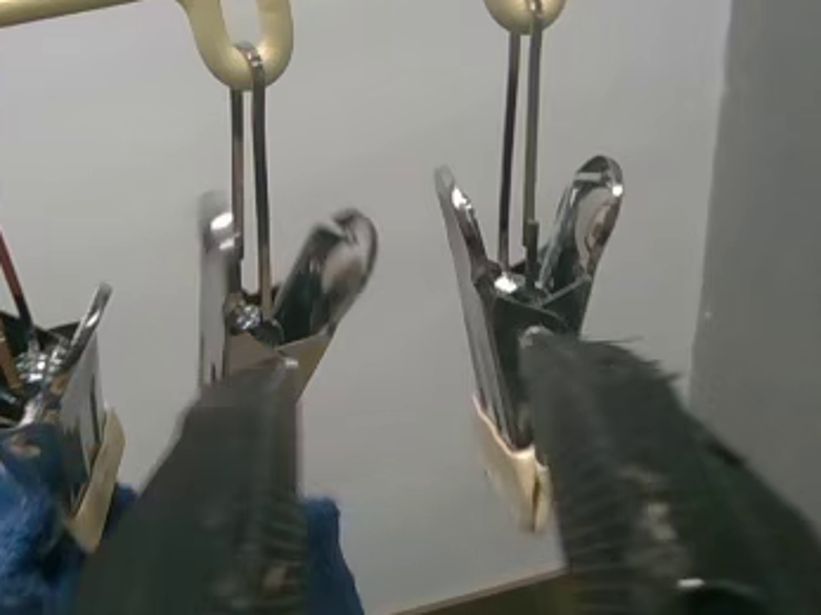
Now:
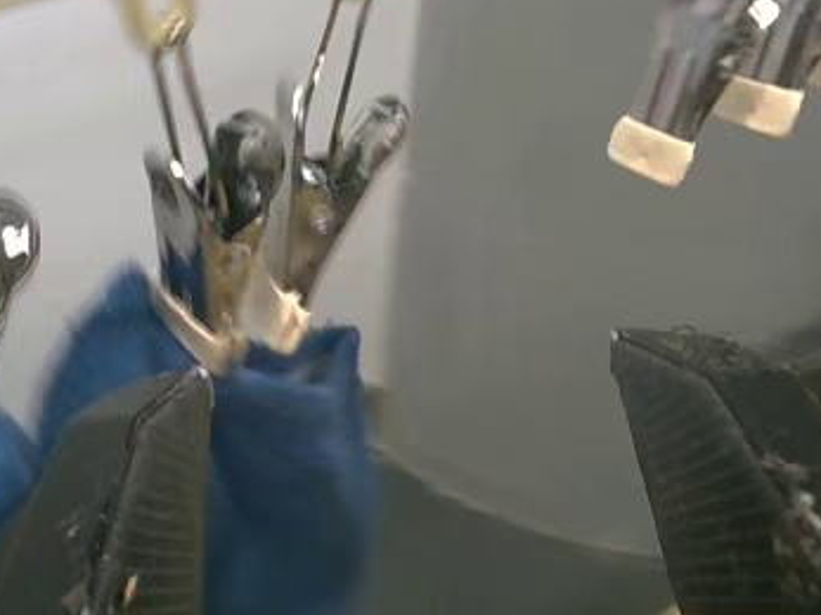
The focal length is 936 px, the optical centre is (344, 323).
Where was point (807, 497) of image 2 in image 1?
on the gripper
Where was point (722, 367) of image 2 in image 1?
on the gripper
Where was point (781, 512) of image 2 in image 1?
on the gripper
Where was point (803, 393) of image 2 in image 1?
on the gripper
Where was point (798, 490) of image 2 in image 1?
on the gripper
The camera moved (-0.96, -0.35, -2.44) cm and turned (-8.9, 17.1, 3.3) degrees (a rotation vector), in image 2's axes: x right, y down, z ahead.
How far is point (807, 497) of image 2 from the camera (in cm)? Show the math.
In image 1: it moves with the camera, so can't triangulate
Depth ≈ 6.9 cm
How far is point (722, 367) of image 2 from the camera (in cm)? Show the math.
In image 1: it moves with the camera, so can't triangulate
Depth ≈ 8.4 cm
